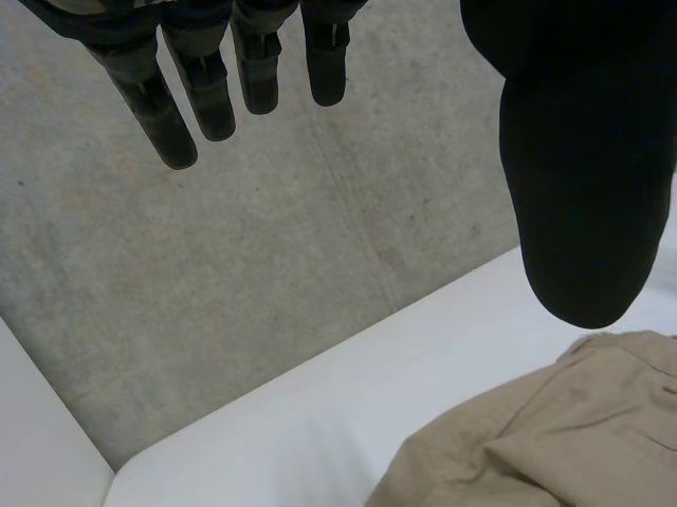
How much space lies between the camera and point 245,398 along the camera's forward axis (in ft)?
2.404

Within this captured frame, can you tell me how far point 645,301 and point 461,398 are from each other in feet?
0.865

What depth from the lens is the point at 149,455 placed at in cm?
69.2

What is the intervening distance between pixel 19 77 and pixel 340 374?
0.644 m

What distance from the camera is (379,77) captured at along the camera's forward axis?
2.347 ft

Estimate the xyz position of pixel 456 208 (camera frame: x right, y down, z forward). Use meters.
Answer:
(0.224, -0.093, 0.797)

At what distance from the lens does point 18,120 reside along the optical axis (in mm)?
589

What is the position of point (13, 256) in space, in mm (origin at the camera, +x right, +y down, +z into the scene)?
(-489, -1, 616)

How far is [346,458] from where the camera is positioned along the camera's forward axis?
518 mm

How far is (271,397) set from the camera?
2.317 ft

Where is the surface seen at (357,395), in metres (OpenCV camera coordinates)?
(0.026, 0.206, 0.615)

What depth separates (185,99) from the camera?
63.9 centimetres

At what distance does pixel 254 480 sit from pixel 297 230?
0.387m

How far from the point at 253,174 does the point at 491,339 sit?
450mm

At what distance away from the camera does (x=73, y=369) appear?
0.665m

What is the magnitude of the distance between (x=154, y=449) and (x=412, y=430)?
46.4cm

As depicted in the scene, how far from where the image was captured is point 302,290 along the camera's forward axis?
0.743 metres

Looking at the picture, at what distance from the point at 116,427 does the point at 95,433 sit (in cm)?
3.3
